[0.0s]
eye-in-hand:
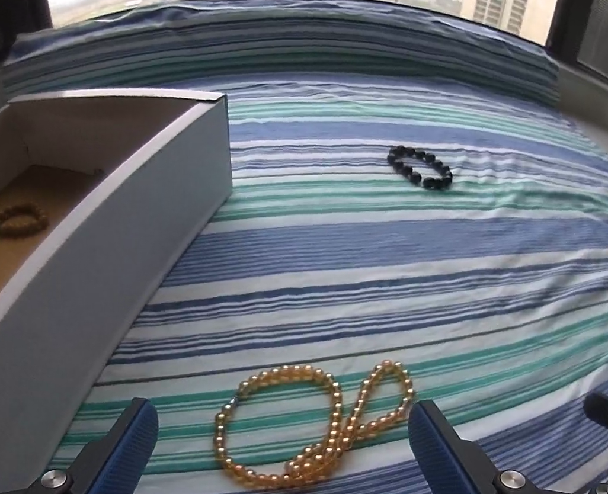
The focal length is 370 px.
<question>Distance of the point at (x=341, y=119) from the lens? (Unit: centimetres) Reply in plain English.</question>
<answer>The scene depth at the point at (x=341, y=119) is 46 centimeters.</answer>
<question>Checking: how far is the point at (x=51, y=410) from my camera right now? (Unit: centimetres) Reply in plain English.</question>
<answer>The point at (x=51, y=410) is at a depth of 16 centimeters.</answer>
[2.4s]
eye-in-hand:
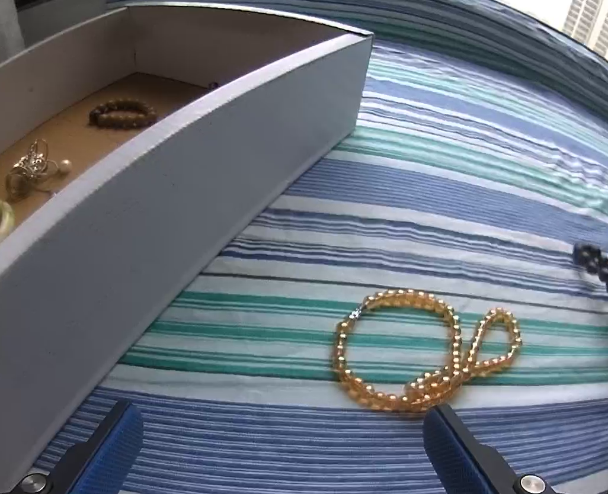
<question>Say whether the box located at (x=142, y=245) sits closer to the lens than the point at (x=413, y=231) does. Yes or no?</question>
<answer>Yes</answer>
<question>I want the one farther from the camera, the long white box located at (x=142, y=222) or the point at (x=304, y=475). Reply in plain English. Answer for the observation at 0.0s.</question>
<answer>From the camera's viewpoint, the farther of the long white box located at (x=142, y=222) and the point at (x=304, y=475) is the long white box located at (x=142, y=222).</answer>
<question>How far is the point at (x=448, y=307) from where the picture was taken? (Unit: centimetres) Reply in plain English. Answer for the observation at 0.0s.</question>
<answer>The camera sees the point at (x=448, y=307) at a depth of 26 centimeters.</answer>
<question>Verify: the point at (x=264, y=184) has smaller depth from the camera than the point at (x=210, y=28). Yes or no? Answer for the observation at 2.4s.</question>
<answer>Yes</answer>
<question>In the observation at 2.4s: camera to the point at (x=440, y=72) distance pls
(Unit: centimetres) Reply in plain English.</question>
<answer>Seen from the camera, the point at (x=440, y=72) lies at a depth of 49 centimeters.</answer>
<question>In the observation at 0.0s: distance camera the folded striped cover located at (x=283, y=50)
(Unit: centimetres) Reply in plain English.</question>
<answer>The distance between the lens and the folded striped cover located at (x=283, y=50) is 58 centimeters.</answer>
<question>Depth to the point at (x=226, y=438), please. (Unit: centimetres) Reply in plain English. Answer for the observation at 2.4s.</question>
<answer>Looking through the camera, the point at (x=226, y=438) is about 15 centimeters away.</answer>
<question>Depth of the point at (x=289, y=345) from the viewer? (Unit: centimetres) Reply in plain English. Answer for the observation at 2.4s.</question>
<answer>Seen from the camera, the point at (x=289, y=345) lies at a depth of 19 centimeters.</answer>
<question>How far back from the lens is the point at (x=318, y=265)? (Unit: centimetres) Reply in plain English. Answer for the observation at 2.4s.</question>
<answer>The distance from the camera to the point at (x=318, y=265) is 23 centimeters.</answer>
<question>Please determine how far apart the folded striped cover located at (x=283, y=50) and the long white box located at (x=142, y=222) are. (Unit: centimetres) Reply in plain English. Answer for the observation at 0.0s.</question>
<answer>The vector from the folded striped cover located at (x=283, y=50) to the long white box located at (x=142, y=222) has a length of 50 centimeters.</answer>
